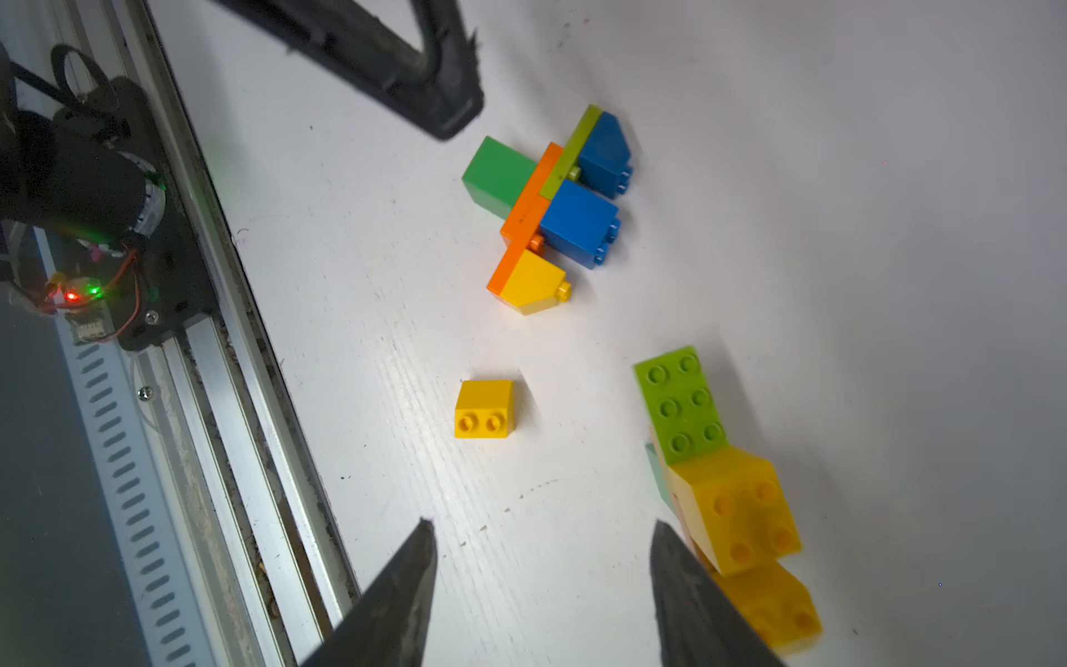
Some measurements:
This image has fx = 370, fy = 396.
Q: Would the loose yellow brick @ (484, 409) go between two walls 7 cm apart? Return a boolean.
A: true
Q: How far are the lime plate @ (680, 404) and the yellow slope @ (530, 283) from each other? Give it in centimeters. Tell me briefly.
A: Approximately 10.4 cm.
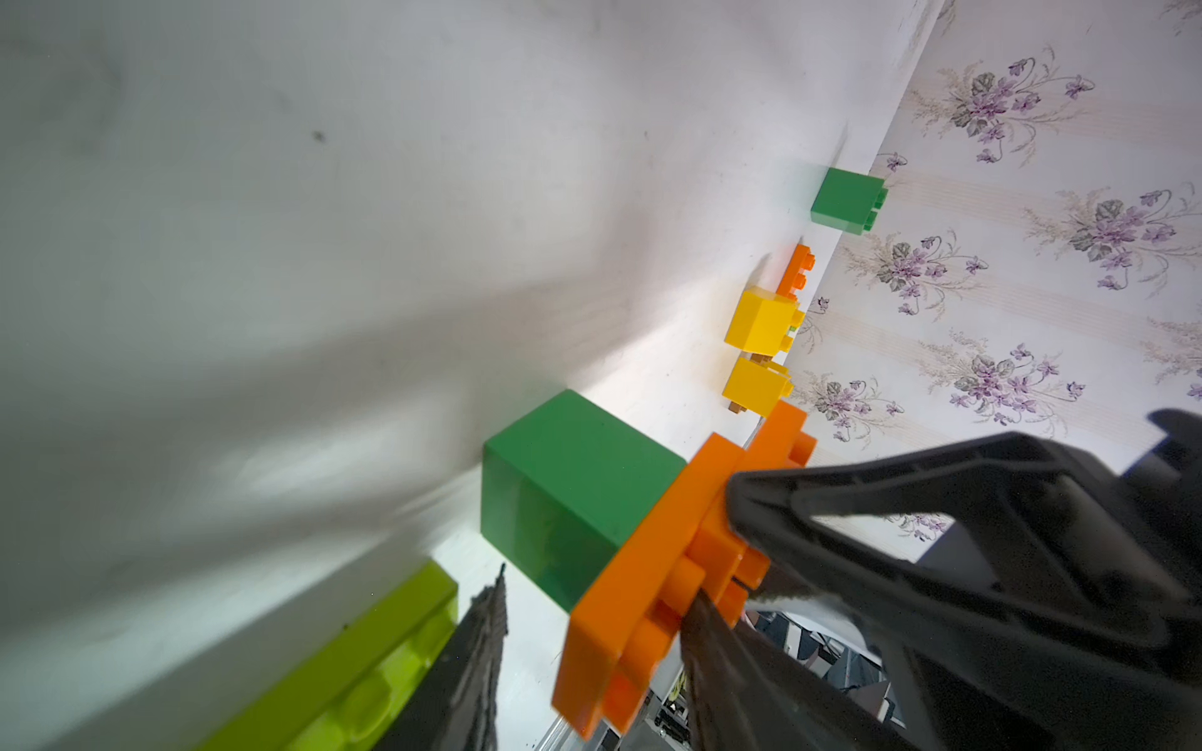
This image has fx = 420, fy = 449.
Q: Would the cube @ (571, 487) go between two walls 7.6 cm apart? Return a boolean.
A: true
